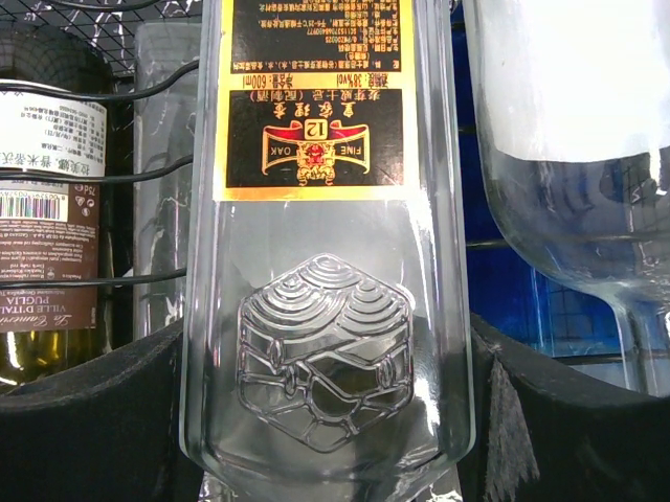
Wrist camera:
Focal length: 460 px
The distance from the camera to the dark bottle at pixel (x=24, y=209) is 22.5 centimetres.
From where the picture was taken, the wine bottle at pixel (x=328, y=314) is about 9.6 centimetres away.
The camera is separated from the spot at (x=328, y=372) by 9.3 centimetres.
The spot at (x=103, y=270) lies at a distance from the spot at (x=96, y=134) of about 7.5 centimetres.
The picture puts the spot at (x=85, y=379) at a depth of 8.3 centimetres.
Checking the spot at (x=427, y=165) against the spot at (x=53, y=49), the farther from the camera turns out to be the spot at (x=53, y=49).
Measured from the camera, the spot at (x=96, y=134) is 25.4 centimetres away.
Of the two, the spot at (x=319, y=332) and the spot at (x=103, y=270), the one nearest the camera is the spot at (x=319, y=332).
